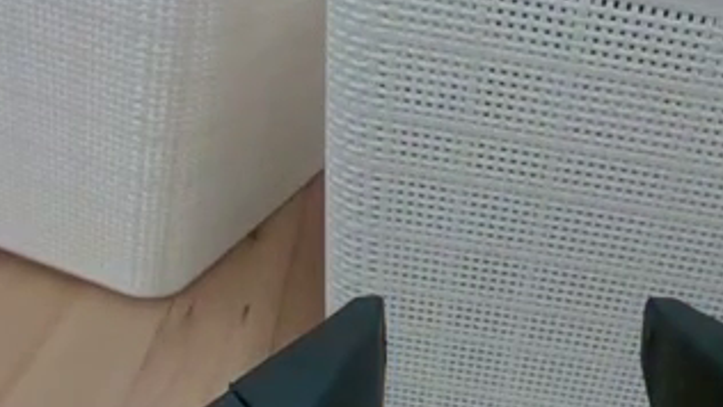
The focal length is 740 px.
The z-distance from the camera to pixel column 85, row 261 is 39.2 centimetres.
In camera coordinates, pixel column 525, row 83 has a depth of 24.2 centimetres.
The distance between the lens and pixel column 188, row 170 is 36.0 centimetres.
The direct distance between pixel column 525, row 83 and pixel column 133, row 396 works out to 21.2 centimetres.
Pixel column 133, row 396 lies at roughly 32.8 centimetres from the camera.
